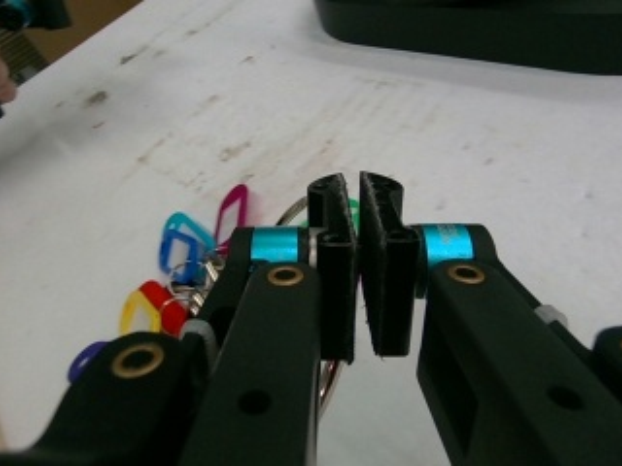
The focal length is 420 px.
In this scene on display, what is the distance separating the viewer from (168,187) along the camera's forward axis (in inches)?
10.26

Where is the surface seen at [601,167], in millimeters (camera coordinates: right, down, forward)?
(118, -26, 168)

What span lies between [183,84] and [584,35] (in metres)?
0.280

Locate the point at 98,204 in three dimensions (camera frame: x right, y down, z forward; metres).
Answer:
(-0.138, -0.018, 0.275)

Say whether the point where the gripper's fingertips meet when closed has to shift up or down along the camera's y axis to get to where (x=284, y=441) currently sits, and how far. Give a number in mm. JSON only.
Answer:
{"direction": "down", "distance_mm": 16}

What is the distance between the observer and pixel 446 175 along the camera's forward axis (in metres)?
0.193

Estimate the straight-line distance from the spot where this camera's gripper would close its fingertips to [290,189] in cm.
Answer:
11.6

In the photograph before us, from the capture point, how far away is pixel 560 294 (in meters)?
0.143

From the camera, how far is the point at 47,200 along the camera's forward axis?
30.1 centimetres

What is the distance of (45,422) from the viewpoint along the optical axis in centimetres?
18.1

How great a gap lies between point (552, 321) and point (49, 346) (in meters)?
0.224

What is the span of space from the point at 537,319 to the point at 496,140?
0.501 feet

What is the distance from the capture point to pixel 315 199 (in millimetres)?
112

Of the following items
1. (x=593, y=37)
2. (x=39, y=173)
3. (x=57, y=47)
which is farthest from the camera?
(x=57, y=47)

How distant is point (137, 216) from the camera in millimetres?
252

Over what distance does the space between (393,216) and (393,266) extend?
0.013m

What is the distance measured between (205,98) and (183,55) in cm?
9.8

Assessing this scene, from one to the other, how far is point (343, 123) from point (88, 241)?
16.6 centimetres

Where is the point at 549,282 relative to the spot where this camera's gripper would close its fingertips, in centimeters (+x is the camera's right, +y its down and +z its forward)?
(7.3, 1.1, 3.4)

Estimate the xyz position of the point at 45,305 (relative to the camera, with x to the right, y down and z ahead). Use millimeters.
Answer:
(-143, 39, 229)

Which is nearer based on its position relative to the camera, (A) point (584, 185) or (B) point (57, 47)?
(A) point (584, 185)

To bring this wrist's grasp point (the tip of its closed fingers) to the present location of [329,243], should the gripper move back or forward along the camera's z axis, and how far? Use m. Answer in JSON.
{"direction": "back", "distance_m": 0.023}

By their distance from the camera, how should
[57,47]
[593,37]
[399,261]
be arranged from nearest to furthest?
[399,261] < [593,37] < [57,47]

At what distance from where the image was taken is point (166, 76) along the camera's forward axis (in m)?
0.369

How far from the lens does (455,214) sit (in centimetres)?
17.8

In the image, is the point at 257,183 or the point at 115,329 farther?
the point at 257,183

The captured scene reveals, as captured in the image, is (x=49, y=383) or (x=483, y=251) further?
(x=49, y=383)
